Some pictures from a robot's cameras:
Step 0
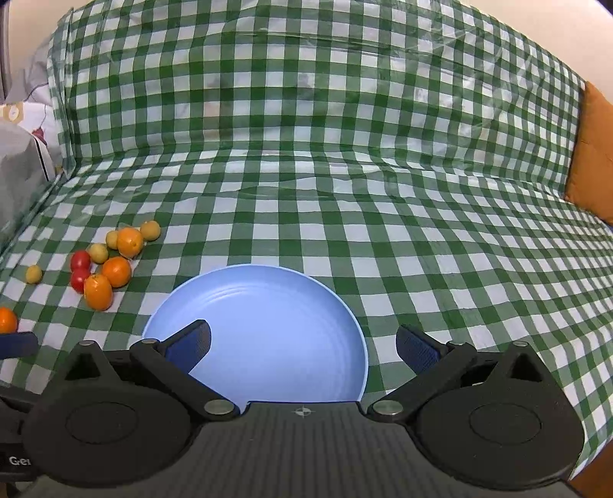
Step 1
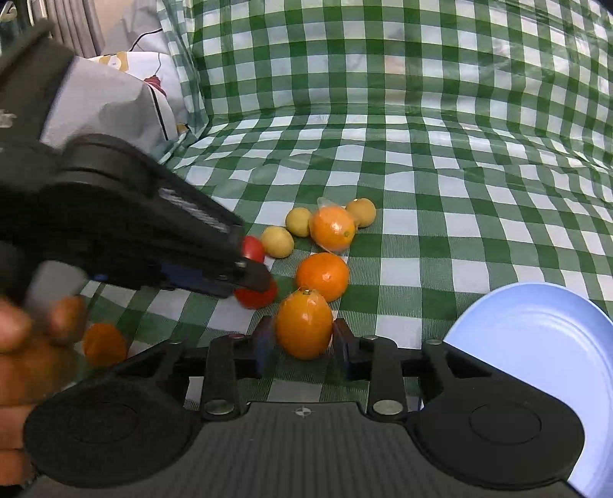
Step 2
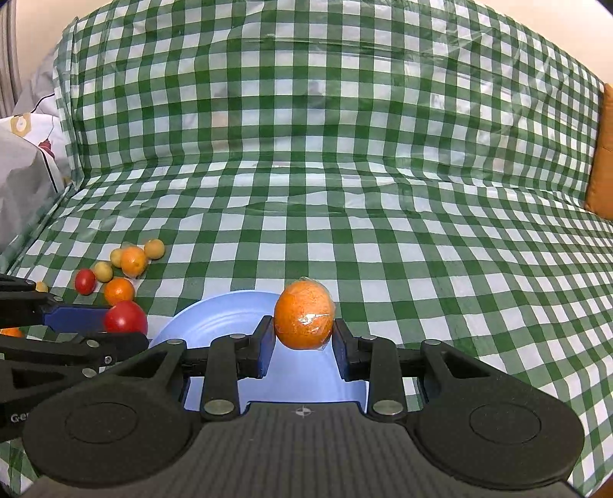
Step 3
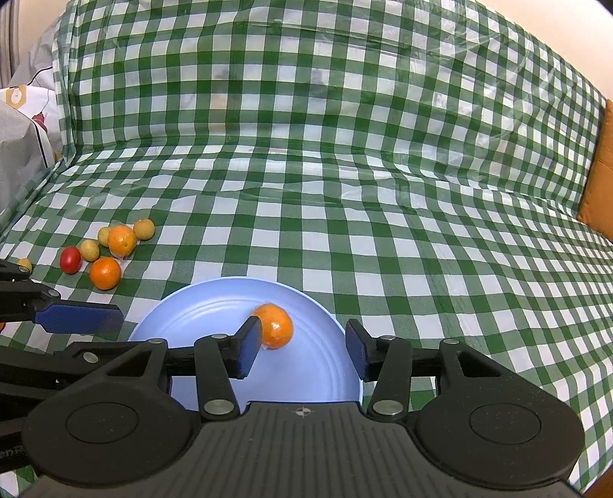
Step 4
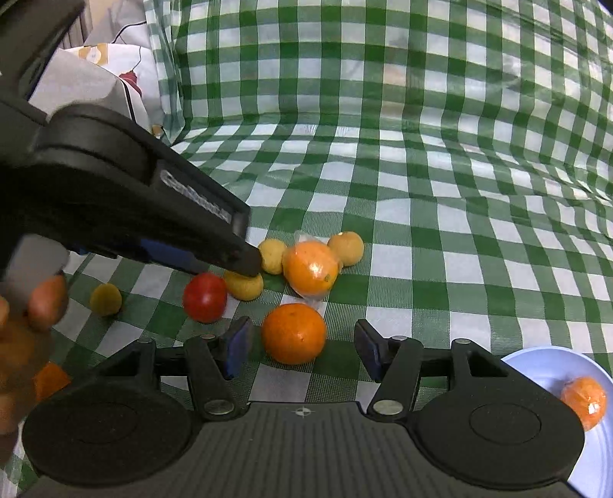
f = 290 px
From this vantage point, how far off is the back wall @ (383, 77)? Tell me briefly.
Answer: Somewhere near 13.3 inches.
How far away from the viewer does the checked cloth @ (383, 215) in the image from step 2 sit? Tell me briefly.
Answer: 16.8 inches or so.
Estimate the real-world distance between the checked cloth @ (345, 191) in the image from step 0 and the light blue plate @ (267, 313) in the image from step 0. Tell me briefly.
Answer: My estimate is 10.4 inches.
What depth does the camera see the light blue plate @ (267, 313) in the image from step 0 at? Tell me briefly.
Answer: Around 11.2 inches.
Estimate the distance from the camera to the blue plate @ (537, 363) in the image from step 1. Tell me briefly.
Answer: The depth is 5.6 inches.
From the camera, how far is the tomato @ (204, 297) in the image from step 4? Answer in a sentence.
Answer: The tomato @ (204, 297) in the image from step 4 sits about 6.9 inches away.
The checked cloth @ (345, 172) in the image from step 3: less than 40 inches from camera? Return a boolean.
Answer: True
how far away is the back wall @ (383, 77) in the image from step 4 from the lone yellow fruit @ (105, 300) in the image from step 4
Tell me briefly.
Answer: I get 16.6 inches.
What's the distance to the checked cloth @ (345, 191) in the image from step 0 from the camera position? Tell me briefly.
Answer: I'd say 18.1 inches.
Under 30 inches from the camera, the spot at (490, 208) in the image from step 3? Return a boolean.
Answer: True
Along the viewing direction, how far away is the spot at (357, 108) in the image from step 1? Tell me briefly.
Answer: It's about 16.4 inches away.
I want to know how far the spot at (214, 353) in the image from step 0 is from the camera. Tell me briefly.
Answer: 9.7 inches, roughly.
